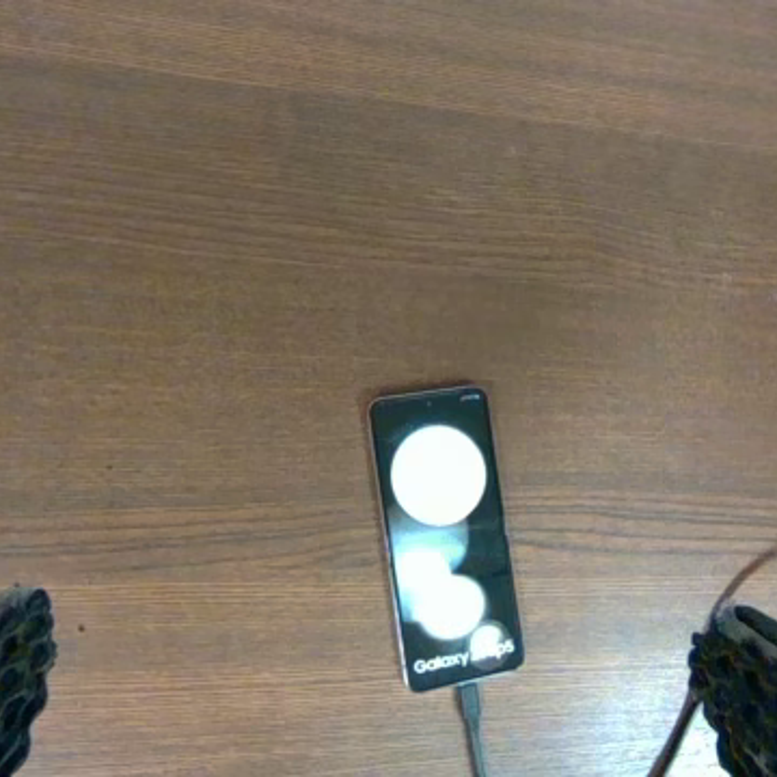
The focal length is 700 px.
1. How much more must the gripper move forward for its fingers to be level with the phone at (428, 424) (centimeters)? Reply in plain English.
Counting only the direction the gripper points, the phone at (428, 424) is ahead of the jaw tips by 28.2 cm.
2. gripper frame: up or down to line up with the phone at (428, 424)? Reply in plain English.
To aim directly at the phone at (428, 424), the end effector must shift, in its own frame, down.
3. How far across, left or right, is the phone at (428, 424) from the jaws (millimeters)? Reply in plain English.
For the fingers to line up with the phone at (428, 424), the hand should shift 22 mm to the right.
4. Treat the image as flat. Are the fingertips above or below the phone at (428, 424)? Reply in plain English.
The fingertips appear below the phone at (428, 424) in the image.
